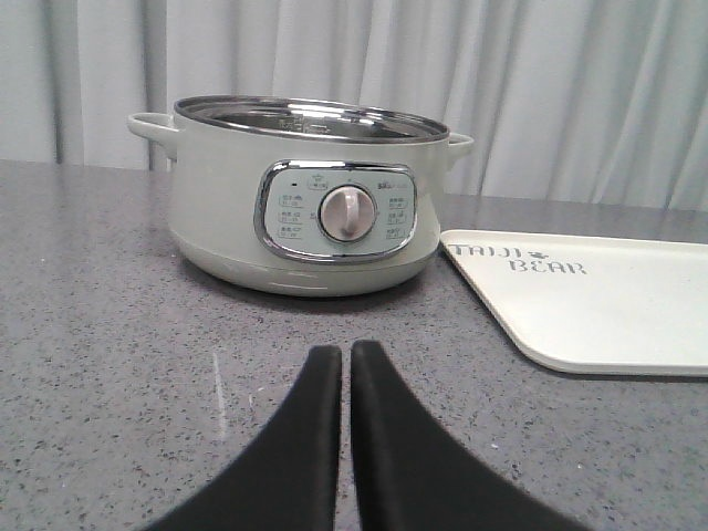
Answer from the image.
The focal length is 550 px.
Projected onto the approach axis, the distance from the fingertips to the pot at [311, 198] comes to 264 mm.
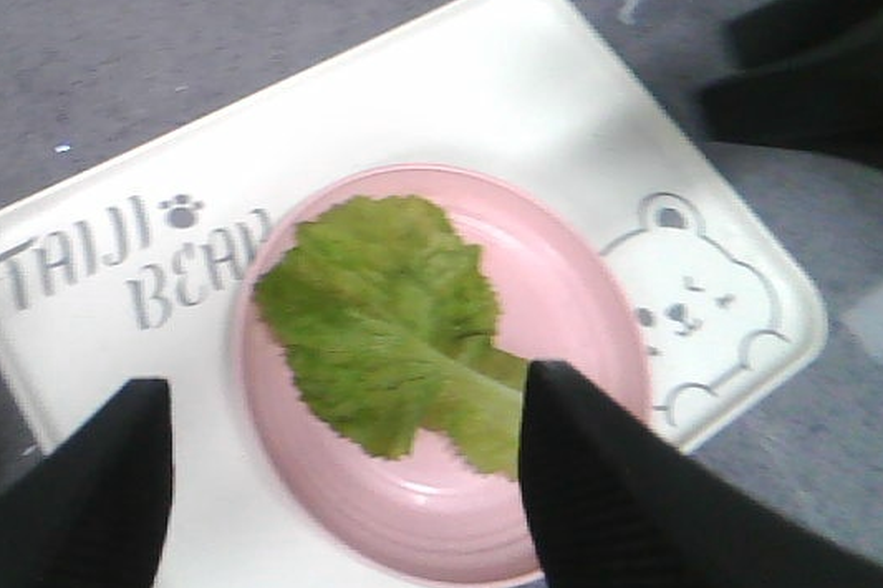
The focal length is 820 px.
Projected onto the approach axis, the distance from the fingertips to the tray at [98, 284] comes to 262 mm.
